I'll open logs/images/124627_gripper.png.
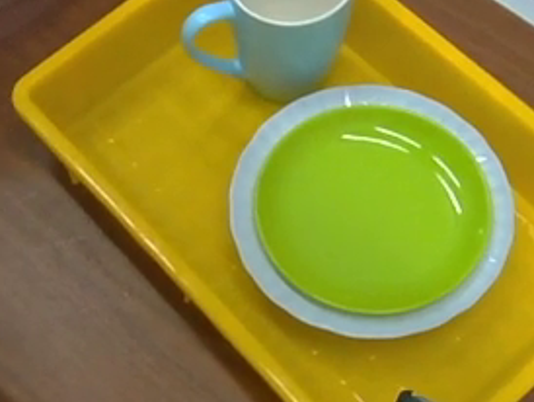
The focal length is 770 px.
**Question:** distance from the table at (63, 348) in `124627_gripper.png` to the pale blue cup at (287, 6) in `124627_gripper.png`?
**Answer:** 27.5 cm

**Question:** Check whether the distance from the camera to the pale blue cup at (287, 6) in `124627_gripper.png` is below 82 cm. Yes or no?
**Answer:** Yes

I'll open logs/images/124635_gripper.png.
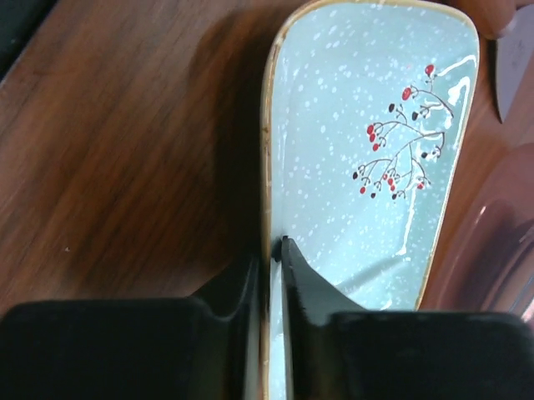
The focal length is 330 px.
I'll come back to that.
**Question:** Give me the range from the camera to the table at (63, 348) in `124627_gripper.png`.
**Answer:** 50.7 cm

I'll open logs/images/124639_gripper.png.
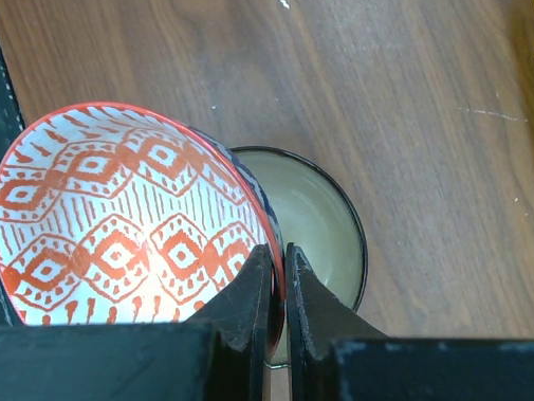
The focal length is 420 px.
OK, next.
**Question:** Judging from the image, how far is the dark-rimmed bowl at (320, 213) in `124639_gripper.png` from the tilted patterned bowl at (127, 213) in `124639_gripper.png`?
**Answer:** 10.7 cm

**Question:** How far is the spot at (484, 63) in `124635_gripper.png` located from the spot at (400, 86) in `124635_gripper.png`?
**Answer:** 11.2 cm

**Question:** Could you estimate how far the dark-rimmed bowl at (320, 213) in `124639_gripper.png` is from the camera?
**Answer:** 24.0 cm

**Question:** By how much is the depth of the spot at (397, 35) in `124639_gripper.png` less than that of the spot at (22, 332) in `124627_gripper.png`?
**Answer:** 23.3 cm

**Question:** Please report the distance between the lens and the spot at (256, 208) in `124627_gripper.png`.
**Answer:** 51.1 cm

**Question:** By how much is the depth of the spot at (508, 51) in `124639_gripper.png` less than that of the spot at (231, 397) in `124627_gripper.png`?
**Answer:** 23.0 cm

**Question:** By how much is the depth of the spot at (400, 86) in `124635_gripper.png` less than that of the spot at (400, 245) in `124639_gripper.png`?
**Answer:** 12.7 cm

